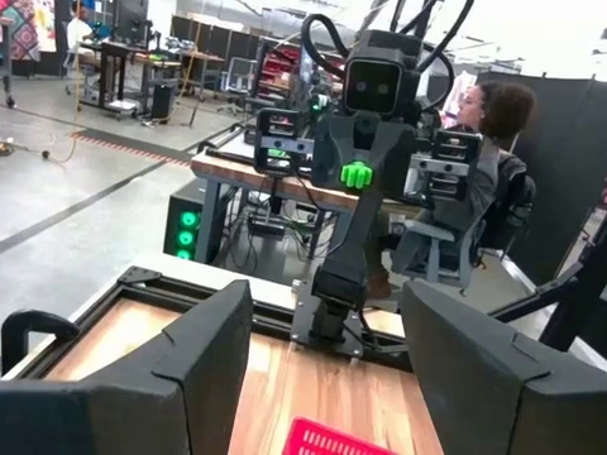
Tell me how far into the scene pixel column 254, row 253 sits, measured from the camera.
around 8.6 feet
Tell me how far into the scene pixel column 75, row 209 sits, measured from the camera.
around 9.8 feet
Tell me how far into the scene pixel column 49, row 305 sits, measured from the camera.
around 6.4 feet
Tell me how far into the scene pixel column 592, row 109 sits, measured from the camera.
around 10.4 feet
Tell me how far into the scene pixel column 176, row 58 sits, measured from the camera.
around 17.8 feet
